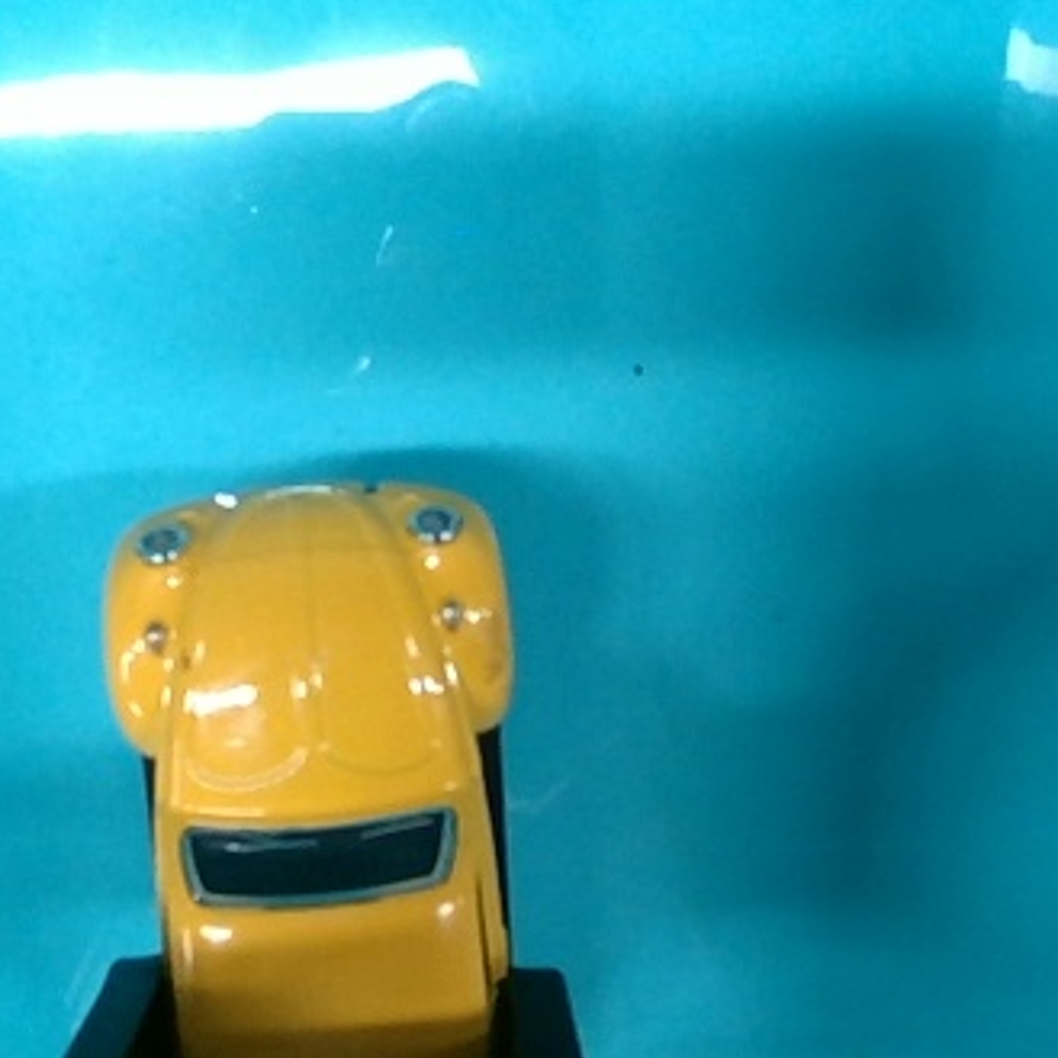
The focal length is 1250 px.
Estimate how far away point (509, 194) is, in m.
0.177
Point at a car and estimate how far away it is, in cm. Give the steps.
Pixel: (316, 889)
Endpoints: (155, 881), (506, 881)
Size in pixels = 506 - 155 = 351 px
Physical size ≈ 3.9 cm
Distance from the camera = focal length · physical size / size in pixels = 1250 · 3.9 / 351 = 13.9 cm
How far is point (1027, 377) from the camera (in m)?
0.182
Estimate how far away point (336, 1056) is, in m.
0.138
